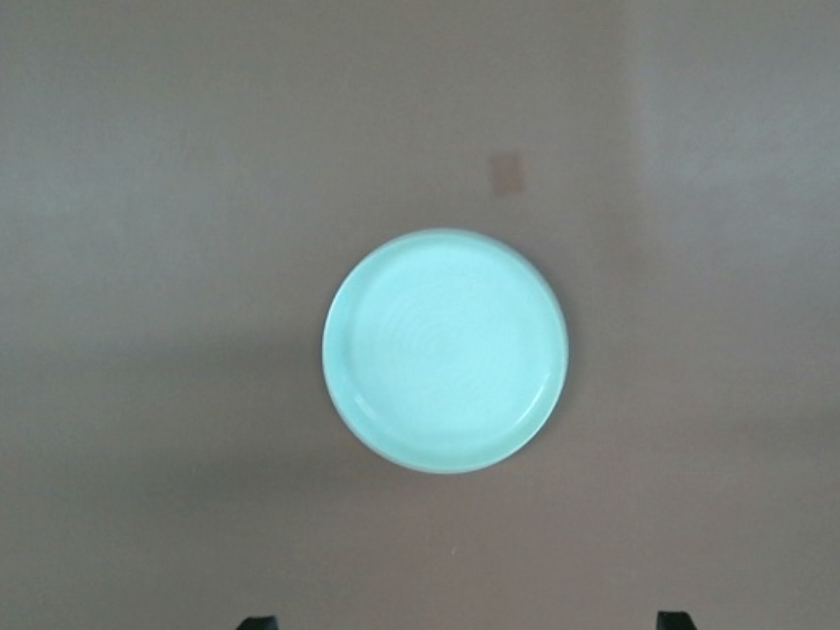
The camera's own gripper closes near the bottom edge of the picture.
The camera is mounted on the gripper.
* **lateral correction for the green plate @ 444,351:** left
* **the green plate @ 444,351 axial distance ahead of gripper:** 34 cm
